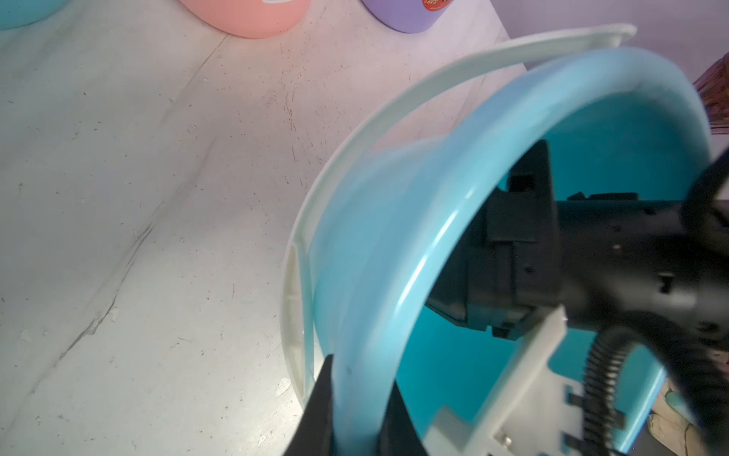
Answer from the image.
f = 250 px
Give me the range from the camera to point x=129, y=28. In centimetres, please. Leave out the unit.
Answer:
26.6
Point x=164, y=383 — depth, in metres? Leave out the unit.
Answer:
0.232
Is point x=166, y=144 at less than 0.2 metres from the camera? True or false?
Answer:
False.
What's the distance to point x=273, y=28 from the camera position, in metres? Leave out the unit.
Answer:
0.300
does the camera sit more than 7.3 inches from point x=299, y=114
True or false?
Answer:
True.
